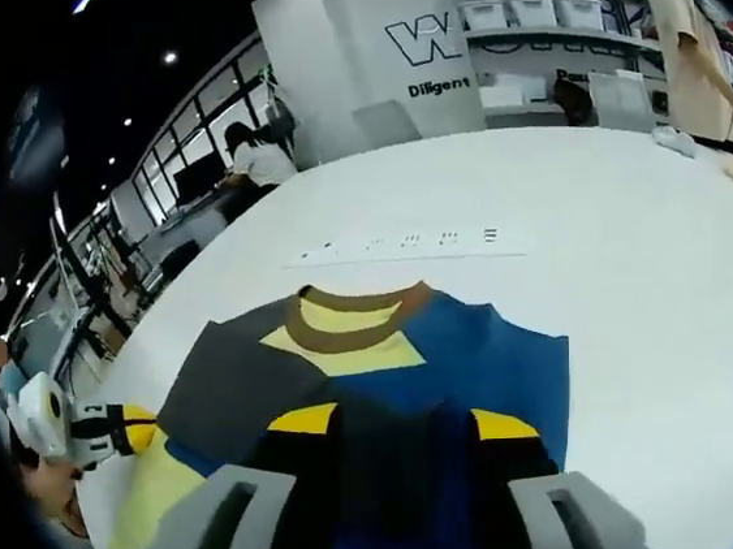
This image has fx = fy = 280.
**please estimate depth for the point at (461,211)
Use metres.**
The camera is 0.31 metres from the point at (461,211).

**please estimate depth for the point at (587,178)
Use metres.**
The camera is 0.28 metres from the point at (587,178).

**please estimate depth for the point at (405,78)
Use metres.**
The camera is 1.89 metres from the point at (405,78).

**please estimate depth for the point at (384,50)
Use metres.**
The camera is 1.76 metres from the point at (384,50).

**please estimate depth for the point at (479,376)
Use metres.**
The camera is 0.14 metres from the point at (479,376).

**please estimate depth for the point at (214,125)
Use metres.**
The camera is 3.18 metres from the point at (214,125).

